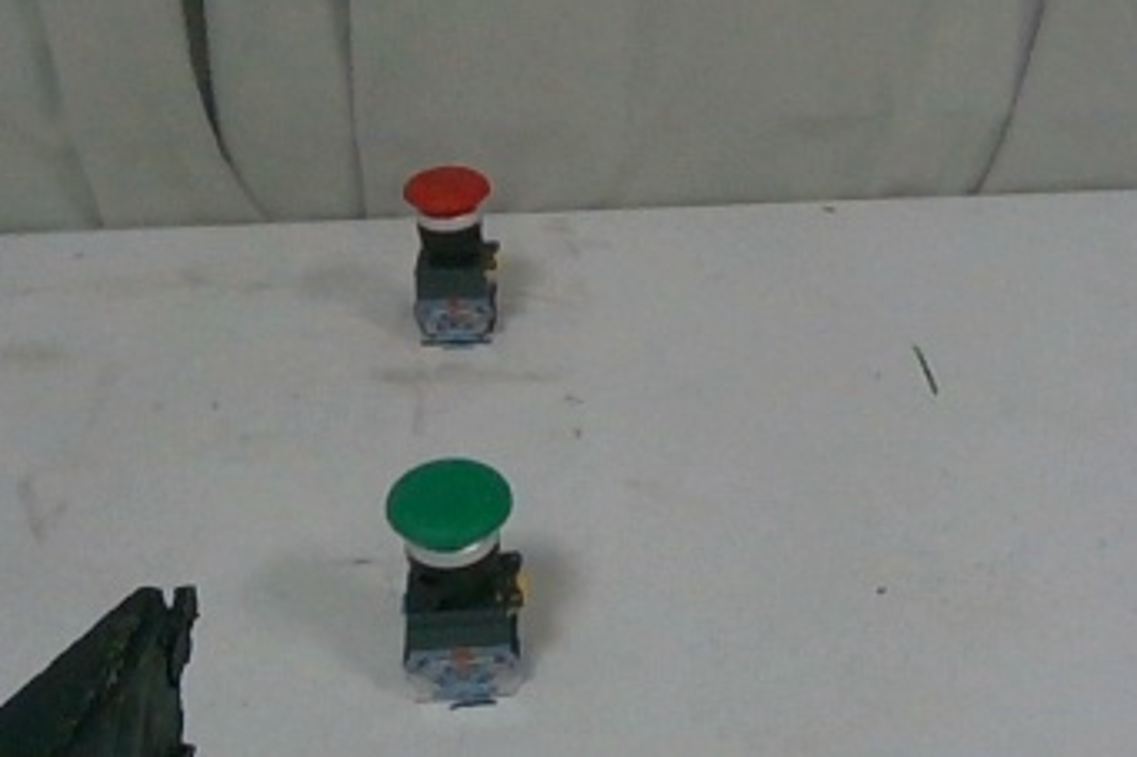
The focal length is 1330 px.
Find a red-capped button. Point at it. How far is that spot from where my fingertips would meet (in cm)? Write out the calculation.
Where the fingertips would meet: pixel (672, 594), depth ≈ 10.0 cm
Red-capped button: pixel (441, 195), depth ≈ 58.3 cm
Ahead = object depth - fingertip depth = 58.3 - 10.0 = 48.3 cm
Right of the fingertips ≈ -6.3 cm
Down from the fingertips ≈ -6.7 cm
Total distance = sqrt(ahead^2 + right^2 + down^2) = sqrt(48.3^2 + (-6.3)^2 + (-6.7)^2) = 49.2 cm
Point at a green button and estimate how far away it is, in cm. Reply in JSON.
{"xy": [448, 505], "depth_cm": 40.0}
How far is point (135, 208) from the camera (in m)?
0.711
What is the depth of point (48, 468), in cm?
54.5
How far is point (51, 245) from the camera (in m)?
0.707
